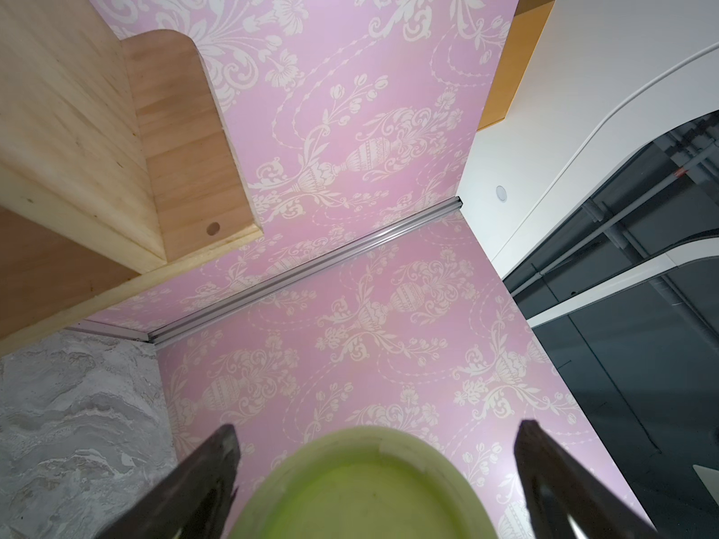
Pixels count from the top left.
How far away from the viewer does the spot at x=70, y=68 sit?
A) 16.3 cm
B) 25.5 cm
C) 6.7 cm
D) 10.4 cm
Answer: A
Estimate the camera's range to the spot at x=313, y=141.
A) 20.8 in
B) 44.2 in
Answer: A
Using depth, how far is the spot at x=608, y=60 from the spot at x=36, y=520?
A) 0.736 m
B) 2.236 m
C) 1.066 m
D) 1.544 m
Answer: B
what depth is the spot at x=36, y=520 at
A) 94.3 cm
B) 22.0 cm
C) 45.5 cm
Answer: C
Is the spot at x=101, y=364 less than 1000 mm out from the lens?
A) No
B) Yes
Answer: B
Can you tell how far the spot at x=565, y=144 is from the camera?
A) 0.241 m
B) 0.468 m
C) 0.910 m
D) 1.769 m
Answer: D
